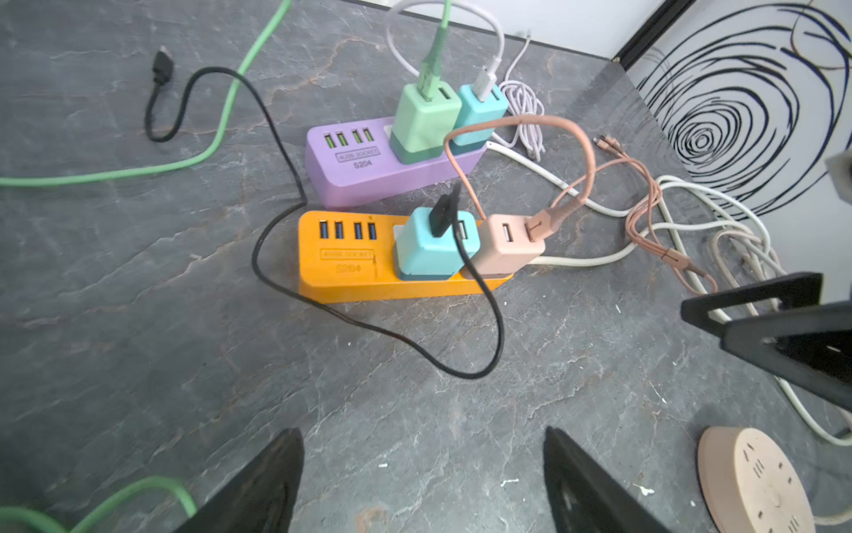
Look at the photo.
[request] Vertical direction only, in the image: which way is the green plug at x=424, y=125 from the teal plug at x=428, y=251, up or down?
[reply] Up.
[request] In this photo, is the gripper on the right or the left side of the purple power strip at x=364, y=170?
[reply] Right.
[request] Along the camera's axes, how far is it from the teal plug at x=428, y=251 to the purple power strip at x=364, y=170 in each of left/right, up/down and forward/back? Use mm.
[reply] Left: 46 mm, up: 59 mm, forward: 56 mm.
